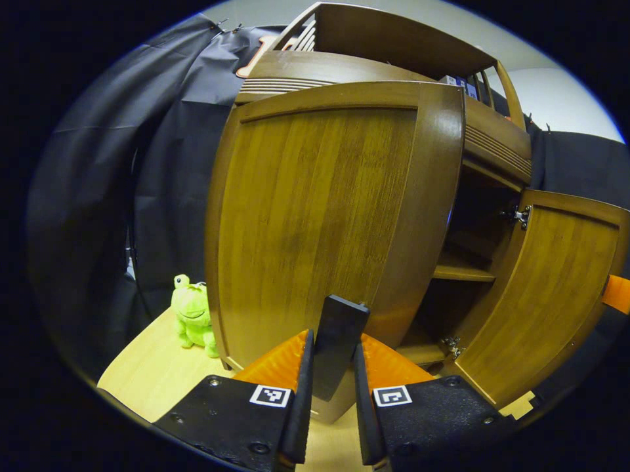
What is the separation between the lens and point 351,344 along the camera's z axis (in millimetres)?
111

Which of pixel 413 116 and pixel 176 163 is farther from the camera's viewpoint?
pixel 176 163

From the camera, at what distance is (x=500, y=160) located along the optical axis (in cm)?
23.2

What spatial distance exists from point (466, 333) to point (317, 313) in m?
0.420

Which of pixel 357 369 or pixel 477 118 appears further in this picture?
pixel 477 118

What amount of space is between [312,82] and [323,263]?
0.878 ft

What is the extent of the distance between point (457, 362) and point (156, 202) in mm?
952

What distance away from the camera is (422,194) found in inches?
4.59

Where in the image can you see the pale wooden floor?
(150, 374)

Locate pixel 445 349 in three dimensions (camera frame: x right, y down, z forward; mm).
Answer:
(317, 323, 375)

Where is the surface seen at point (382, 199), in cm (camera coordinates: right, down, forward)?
(4.6, -2.8, 13.6)

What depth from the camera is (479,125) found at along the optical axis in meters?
0.227

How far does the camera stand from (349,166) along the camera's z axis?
0.144 meters

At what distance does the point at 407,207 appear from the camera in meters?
0.123

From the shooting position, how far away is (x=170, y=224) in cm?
56.5

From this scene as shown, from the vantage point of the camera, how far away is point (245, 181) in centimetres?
20.0

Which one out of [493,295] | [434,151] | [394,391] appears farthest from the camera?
[493,295]

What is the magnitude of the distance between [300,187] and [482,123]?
0.351m

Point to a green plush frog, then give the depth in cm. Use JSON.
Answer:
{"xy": [193, 318], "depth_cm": 36.8}
